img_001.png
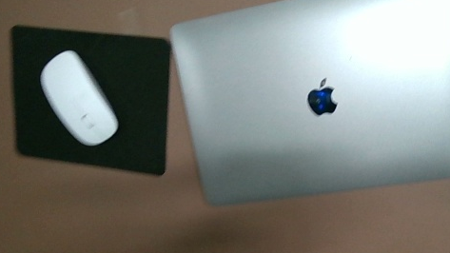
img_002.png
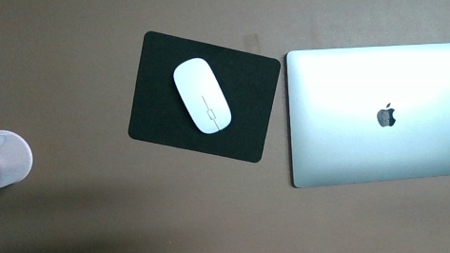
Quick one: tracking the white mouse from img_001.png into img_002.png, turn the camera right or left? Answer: right
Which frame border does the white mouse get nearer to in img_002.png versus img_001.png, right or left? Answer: right
